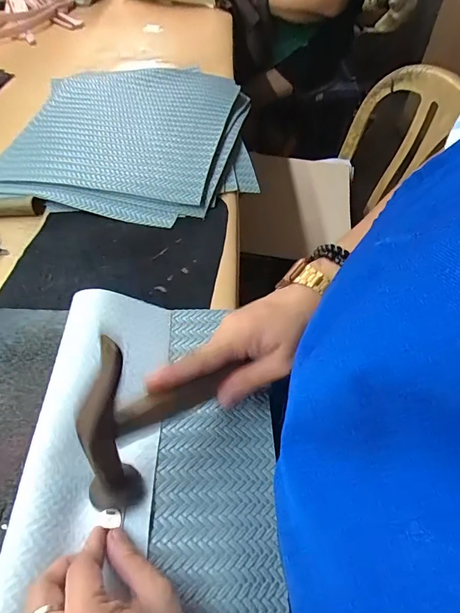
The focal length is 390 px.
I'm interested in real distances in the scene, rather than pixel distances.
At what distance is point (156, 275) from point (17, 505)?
0.904 feet

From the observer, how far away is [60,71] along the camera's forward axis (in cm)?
86.2

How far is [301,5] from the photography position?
101.7 centimetres

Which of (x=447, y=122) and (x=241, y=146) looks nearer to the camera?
(x=241, y=146)

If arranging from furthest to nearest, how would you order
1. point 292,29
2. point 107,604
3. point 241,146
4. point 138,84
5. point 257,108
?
point 257,108, point 292,29, point 138,84, point 241,146, point 107,604

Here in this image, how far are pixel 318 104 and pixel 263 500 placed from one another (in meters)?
1.252

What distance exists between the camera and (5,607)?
224 mm

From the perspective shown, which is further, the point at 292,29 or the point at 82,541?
the point at 292,29

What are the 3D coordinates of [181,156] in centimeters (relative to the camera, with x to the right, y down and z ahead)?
(-7.1, -21.7, 57.5)

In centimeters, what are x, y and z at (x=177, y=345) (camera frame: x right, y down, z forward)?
(-5.1, 3.8, 37.8)

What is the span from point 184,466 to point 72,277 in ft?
0.870

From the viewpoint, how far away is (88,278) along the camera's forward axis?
45.4 centimetres

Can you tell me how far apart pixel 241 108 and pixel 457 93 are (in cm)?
42.8

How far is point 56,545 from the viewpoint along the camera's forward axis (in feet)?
0.835

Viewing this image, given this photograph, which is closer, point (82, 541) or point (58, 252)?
point (82, 541)

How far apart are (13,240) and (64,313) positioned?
0.575 feet

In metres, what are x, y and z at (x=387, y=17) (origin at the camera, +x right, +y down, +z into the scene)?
(0.854, -1.573, 2.237)

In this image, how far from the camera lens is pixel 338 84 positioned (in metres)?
1.218

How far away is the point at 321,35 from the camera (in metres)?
1.106

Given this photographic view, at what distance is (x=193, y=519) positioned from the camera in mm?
281

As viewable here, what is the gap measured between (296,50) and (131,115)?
0.683 meters

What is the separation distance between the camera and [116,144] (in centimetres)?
59.0

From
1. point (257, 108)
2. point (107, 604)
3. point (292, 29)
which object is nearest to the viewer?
point (107, 604)
